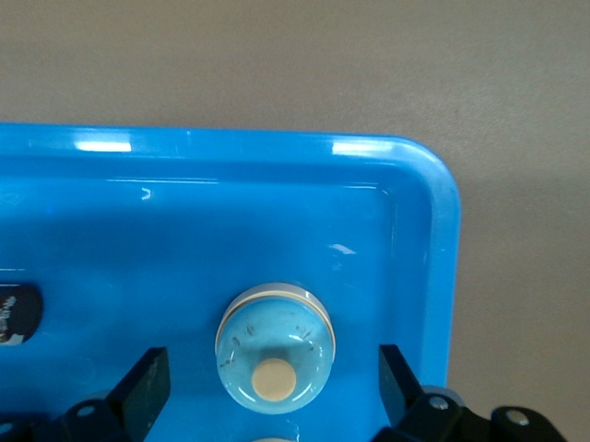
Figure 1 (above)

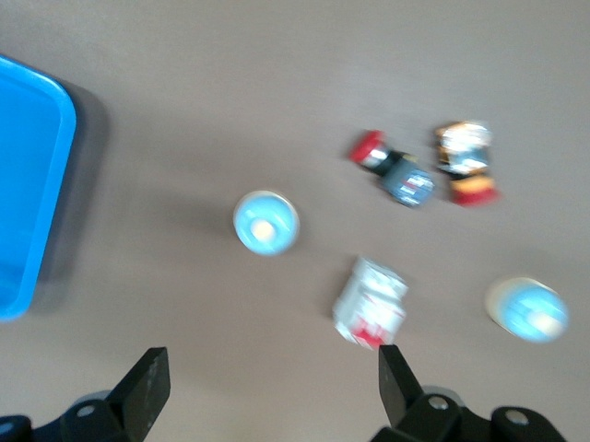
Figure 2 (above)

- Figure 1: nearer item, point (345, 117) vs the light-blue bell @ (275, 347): light-blue bell @ (275, 347)
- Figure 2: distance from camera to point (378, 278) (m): 0.348
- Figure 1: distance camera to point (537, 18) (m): 0.188
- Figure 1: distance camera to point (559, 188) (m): 0.199
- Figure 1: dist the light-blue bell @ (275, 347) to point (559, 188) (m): 0.179
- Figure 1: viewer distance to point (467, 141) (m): 0.195
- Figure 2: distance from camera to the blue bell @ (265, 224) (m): 0.332
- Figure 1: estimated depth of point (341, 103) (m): 0.190
